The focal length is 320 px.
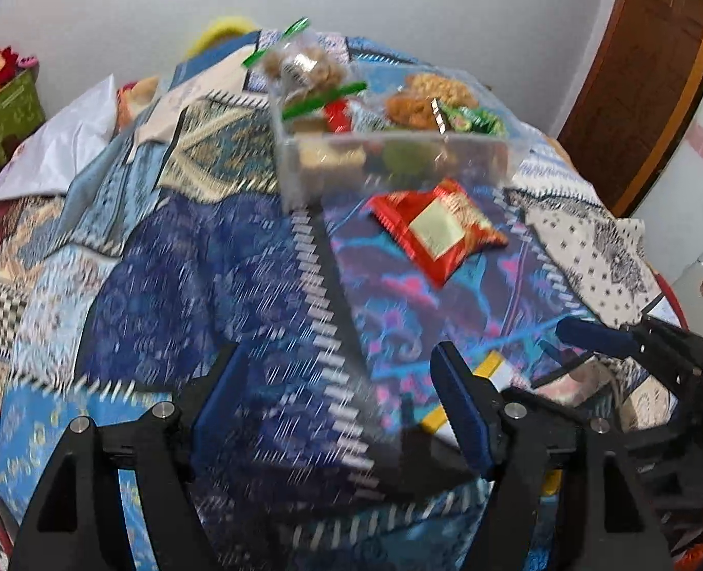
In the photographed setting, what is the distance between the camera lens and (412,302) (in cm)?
20.7

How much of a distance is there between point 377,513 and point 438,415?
6.2 cm

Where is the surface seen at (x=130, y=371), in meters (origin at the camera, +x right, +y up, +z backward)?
(-0.146, -0.060, -0.167)

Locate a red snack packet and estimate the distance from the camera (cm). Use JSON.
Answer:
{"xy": [438, 229], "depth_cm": 21.7}

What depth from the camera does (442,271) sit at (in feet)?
0.703

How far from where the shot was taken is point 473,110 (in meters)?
0.275

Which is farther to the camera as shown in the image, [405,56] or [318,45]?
[405,56]

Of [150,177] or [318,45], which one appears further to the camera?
[150,177]

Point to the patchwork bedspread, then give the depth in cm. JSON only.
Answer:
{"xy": [161, 293], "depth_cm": 19.8}

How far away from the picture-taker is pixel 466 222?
0.713 ft

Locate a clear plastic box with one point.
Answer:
(392,159)

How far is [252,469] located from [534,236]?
0.293 metres

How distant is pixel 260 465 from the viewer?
0.438 feet

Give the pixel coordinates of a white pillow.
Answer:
(58, 144)

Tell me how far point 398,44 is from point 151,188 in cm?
143.2

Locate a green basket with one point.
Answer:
(7, 113)

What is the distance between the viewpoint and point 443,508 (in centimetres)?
12.5

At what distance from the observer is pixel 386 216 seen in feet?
0.785

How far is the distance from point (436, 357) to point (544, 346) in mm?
132

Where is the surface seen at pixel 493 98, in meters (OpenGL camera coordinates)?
(0.168, 0.214, -0.294)

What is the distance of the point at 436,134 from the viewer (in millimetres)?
228

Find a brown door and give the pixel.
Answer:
(639, 62)
